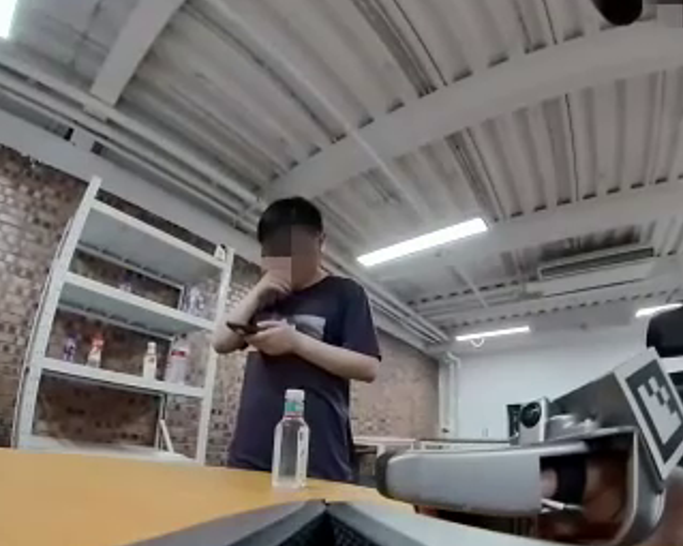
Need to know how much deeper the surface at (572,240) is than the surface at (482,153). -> Roughly 88 centimetres.
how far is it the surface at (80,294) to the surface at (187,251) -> Roughly 67 centimetres.
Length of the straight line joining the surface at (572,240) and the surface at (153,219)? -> Roughly 428 centimetres.
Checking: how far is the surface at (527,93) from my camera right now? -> Roughly 171 centimetres.
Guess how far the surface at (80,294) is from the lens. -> Roughly 142 centimetres.
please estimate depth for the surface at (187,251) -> Roughly 187 centimetres.
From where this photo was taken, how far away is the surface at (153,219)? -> Roughly 234 centimetres.
